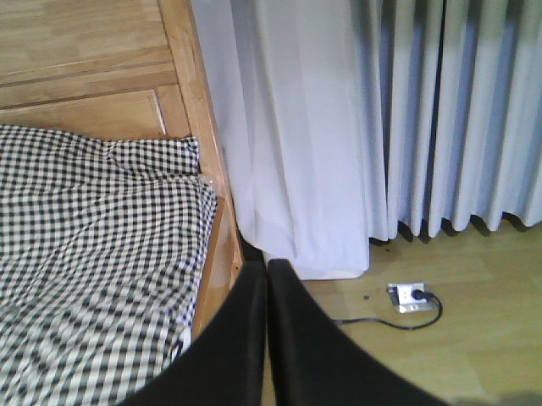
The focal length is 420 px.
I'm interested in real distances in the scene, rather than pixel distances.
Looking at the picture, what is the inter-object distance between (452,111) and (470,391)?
0.770m

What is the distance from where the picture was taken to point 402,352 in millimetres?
1166

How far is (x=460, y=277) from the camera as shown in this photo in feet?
4.509

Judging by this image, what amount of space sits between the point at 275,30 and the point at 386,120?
47.0 centimetres

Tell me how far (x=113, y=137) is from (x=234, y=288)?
112.3 cm

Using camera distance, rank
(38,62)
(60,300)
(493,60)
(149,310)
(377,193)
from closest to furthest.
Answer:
(149,310)
(60,300)
(38,62)
(493,60)
(377,193)

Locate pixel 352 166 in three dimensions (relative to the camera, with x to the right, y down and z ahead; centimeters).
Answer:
(26.7, -5.5, 123.3)

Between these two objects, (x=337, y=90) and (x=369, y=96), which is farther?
(x=369, y=96)

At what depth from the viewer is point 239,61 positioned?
117.3cm

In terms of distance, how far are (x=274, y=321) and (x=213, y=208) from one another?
1.014m

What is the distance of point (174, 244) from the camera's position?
856mm

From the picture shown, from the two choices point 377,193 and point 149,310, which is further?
point 377,193

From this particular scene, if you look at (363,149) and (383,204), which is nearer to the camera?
(363,149)

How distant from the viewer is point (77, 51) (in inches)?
40.74

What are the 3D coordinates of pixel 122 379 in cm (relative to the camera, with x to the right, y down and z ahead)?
(-17.8, 25.0, 54.5)

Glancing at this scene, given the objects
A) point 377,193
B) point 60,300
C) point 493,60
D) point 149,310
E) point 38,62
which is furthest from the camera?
point 377,193

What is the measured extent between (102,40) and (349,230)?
2.858 feet

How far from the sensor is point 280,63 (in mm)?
1108

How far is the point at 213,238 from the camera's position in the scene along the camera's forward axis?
1027mm

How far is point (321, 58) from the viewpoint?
1128 millimetres

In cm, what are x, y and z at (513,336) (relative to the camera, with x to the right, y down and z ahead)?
(69.0, 41.5, 116.4)

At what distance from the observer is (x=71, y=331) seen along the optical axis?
0.619 m

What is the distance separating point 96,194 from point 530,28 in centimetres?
121.8
